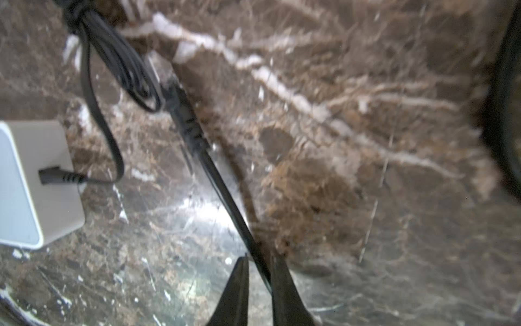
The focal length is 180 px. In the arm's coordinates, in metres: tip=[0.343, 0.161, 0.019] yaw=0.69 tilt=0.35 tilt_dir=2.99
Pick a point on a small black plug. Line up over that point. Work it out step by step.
Small black plug: pixel (60, 177)
Spot straight below the gripper: (259, 260)
Gap right in the image ≈ -0.110 m
Gap up in the image ≈ 0.041 m
Image right, in the arm's axes = (cos(yaw), sin(yaw)) = (cos(0.69), sin(0.69)) = (0.771, 0.637)
Image up, in the arm's axes = (-sin(yaw), cos(yaw)) = (-0.637, 0.771)
Move = gap right * image right + gap up * image up = -0.110 * (0.771, 0.637) + 0.041 * (-0.637, 0.771) = (-0.111, -0.038) m
New position = tip + move = (0.343, 0.161) + (-0.111, -0.038) = (0.232, 0.123) m
Length of the move = sqrt((-0.111)^2 + (-0.038)^2) = 0.117 m
Lined up before moving (within 0.02 m)? 0.117 >= 0.02, so no
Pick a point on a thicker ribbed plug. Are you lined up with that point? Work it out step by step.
Thicker ribbed plug: pixel (186, 121)
Spot straight below the gripper: (259, 260)
Gap right in the image ≈ -0.035 m
Gap up in the image ≈ 0.069 m
Image right, in the arm's axes = (cos(yaw), sin(yaw)) = (cos(0.69), sin(0.69)) = (0.771, 0.637)
Image up, in the arm's axes = (-sin(yaw), cos(yaw)) = (-0.637, 0.771)
Move = gap right * image right + gap up * image up = -0.035 * (0.771, 0.637) + 0.069 * (-0.637, 0.771) = (-0.071, 0.031) m
New position = tip + move = (0.343, 0.161) + (-0.071, 0.031) = (0.272, 0.192) m
Length of the move = sqrt((-0.071)^2 + 0.031^2) = 0.077 m
Lined up (within 0.02 m)? 0.077 >= 0.02, so no
